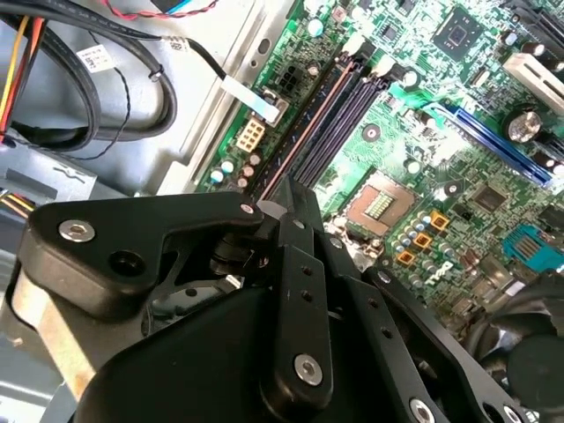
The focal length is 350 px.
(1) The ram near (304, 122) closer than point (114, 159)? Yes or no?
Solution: Yes.
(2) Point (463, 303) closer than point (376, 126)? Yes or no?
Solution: No.
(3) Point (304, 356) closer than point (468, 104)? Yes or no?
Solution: Yes.
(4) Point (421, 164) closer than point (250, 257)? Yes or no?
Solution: No.
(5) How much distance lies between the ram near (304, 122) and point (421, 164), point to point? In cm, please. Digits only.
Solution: 9.3
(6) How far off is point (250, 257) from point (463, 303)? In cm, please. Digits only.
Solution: 25.4
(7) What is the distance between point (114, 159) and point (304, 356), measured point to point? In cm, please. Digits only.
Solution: 22.4
